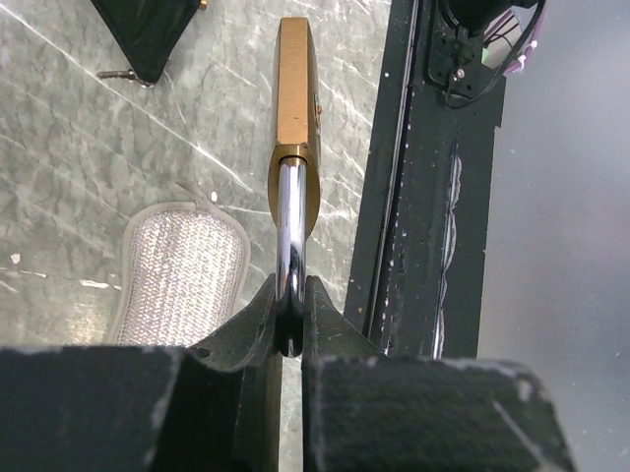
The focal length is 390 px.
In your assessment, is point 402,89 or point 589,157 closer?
point 402,89

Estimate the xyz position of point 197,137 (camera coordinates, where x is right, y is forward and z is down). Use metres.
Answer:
(-0.095, 0.315, -0.083)

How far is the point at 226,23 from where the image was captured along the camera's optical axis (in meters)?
0.33

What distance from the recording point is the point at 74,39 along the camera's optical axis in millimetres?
287

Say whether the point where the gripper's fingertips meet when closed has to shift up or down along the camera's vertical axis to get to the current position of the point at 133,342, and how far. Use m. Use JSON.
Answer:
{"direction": "down", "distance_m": 0.056}

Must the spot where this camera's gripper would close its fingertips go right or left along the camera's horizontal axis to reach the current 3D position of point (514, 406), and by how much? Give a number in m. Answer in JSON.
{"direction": "right", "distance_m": 0.023}

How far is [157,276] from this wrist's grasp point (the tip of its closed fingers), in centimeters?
17.0

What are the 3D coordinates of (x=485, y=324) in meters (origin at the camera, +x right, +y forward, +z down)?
(0.183, 0.408, 0.092)

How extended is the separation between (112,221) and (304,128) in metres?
0.24

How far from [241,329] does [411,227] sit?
1.046 feet

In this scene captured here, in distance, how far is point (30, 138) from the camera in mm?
271

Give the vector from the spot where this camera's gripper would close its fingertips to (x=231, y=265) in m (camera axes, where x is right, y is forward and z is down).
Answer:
(-0.058, 0.152, 0.003)

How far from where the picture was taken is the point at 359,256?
36.5 cm

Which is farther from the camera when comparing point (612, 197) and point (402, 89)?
point (612, 197)

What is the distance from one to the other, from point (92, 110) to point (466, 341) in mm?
398

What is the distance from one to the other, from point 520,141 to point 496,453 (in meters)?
0.50

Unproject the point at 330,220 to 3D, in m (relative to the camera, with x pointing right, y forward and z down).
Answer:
(0.015, 0.354, -0.016)

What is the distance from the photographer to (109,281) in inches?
11.10

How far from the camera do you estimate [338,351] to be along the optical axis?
77 mm

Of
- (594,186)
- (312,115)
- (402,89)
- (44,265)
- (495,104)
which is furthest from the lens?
(594,186)

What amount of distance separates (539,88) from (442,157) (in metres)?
0.19

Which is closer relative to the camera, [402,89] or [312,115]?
[312,115]

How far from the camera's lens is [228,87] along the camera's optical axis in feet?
1.08

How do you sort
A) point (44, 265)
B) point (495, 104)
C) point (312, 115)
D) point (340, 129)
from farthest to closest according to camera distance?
1. point (495, 104)
2. point (340, 129)
3. point (44, 265)
4. point (312, 115)

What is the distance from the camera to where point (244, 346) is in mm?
80

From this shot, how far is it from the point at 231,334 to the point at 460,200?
371 millimetres

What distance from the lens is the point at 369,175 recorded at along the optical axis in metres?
0.38
